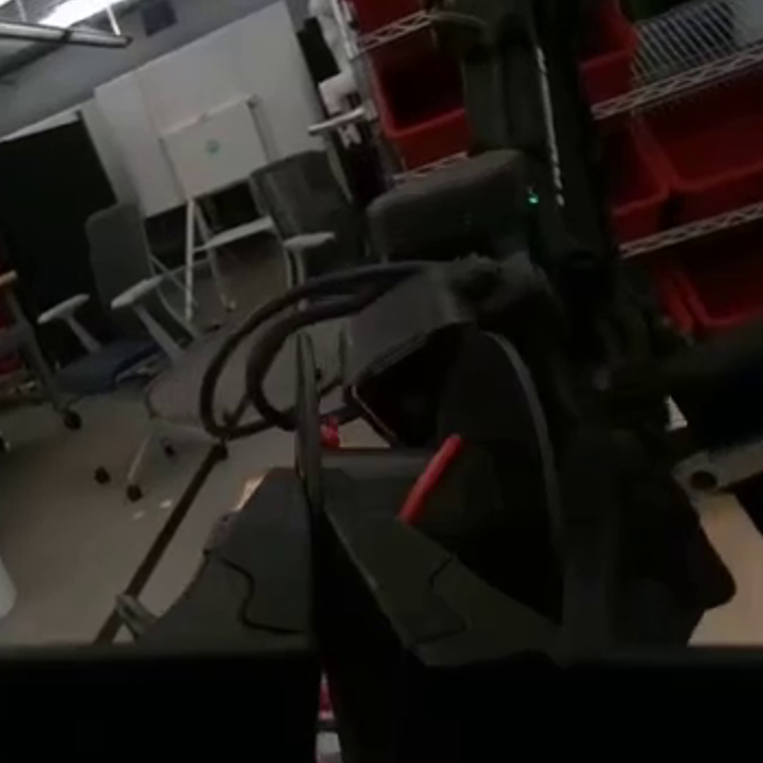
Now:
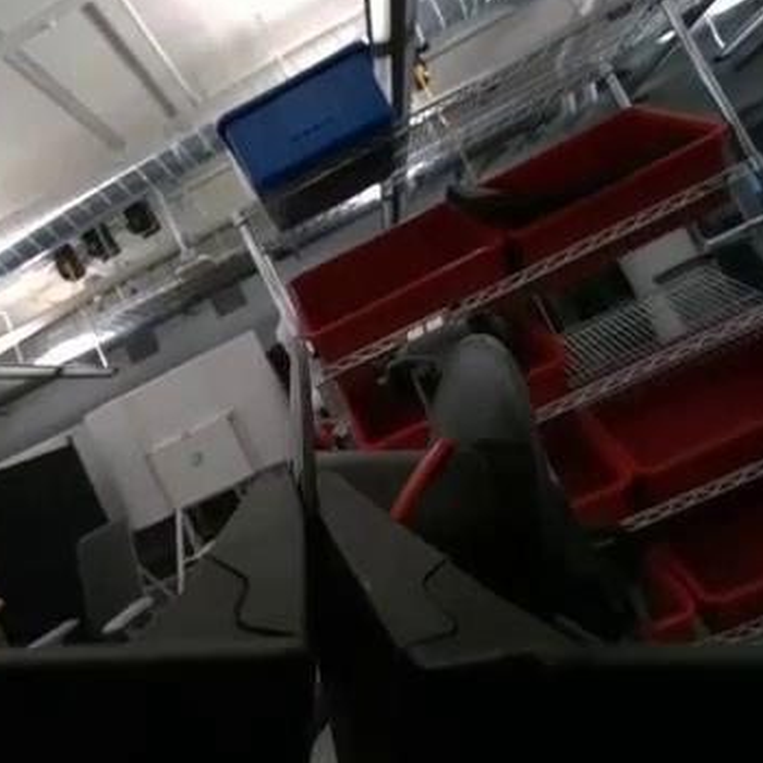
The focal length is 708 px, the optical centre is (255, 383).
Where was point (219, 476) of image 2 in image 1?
[234, 167]
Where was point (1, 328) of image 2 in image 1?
out of view
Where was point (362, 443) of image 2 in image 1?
[390, 130]
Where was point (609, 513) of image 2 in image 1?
[637, 228]
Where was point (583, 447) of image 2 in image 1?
[630, 154]
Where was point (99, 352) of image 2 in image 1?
[110, 15]
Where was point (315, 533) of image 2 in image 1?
on the gripper
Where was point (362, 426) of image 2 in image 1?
[392, 110]
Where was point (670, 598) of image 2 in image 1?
[669, 318]
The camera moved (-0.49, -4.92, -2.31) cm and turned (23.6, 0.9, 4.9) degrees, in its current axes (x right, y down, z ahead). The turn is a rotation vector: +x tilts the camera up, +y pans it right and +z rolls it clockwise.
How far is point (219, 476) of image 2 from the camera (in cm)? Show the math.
Same point in image 1: (234, 167)
Lens distortion: small
Without the rotation = (234, 167) rotated by (-23.6, -0.9, -4.9) degrees = (218, 468)
Parallax in y = 468 - 476 = -8 px, too small to triangulate
Depth by eye ~ 422.2 cm
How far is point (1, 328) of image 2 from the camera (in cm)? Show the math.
Same point in image 1: out of view, so can't triangulate
Depth by eye ~ 481.1 cm
